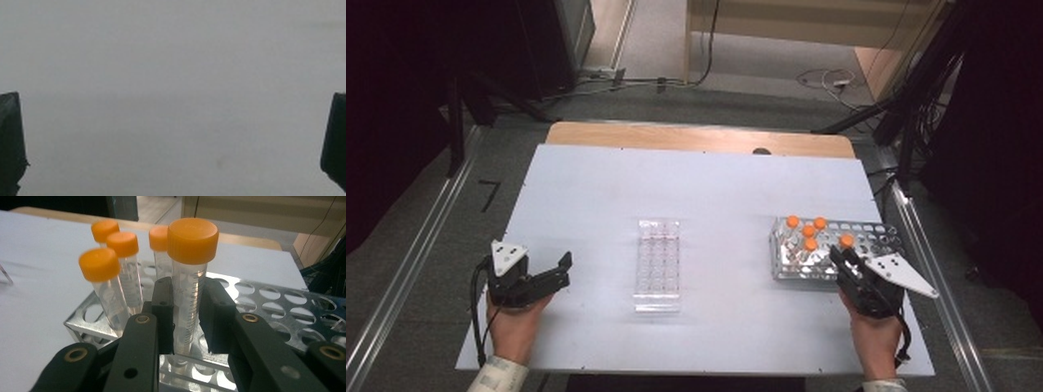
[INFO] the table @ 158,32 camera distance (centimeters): 21.7
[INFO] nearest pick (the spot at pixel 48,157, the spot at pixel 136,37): spot at pixel 48,157
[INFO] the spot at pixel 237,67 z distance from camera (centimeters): 20.6
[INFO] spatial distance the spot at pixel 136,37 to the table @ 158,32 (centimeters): 1.5
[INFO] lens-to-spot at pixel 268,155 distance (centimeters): 17.0
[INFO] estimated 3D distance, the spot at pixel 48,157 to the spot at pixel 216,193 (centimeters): 7.6
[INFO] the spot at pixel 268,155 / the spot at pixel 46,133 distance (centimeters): 10.6
